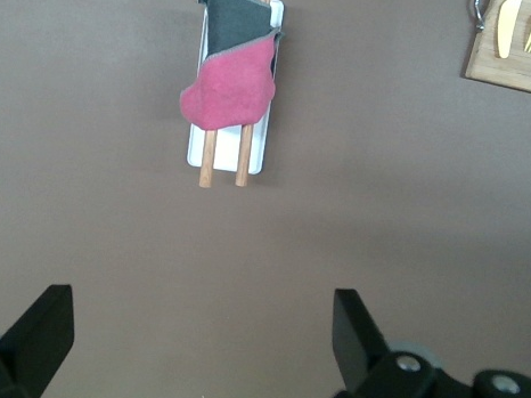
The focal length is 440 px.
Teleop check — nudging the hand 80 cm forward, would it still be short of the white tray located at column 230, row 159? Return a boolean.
false
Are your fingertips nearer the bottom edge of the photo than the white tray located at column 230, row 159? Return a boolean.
true
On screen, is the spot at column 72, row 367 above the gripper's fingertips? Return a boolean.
false
